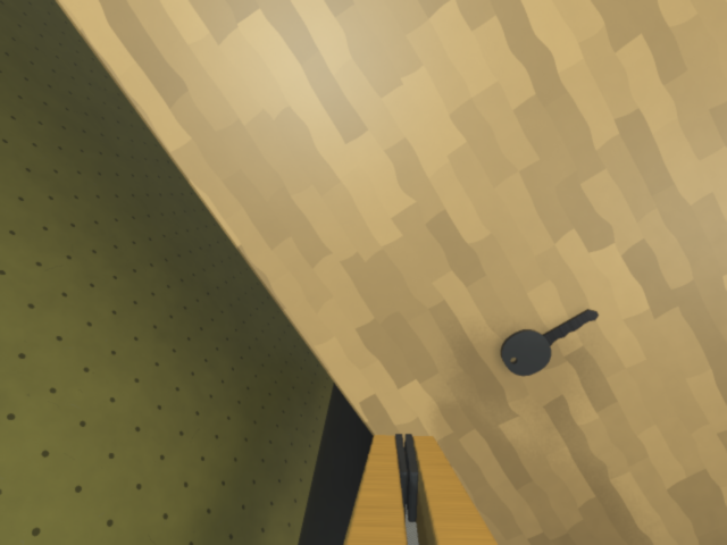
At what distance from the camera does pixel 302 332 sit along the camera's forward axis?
0.218 m

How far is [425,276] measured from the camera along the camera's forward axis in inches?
8.20

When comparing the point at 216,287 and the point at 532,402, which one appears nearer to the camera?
the point at 532,402

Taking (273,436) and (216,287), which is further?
(216,287)

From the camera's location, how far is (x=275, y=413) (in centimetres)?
74.0

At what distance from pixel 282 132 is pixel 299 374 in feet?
2.651

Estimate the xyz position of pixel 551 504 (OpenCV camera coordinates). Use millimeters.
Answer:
(119, 147, 238)

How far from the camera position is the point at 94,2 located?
18.4 centimetres

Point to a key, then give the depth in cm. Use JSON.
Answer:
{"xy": [539, 345], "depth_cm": 21.2}

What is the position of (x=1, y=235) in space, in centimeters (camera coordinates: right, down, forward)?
(-43.1, -4.4, 44.7)

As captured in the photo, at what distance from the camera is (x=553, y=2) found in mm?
177

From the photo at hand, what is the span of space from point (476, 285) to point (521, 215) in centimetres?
4.4

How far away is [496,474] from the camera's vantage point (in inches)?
9.23

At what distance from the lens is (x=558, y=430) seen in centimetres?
22.6

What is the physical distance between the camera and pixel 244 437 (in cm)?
62.3

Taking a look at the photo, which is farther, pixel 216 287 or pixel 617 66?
pixel 216 287

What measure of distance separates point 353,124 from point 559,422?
209 millimetres

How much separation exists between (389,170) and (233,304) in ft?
2.347
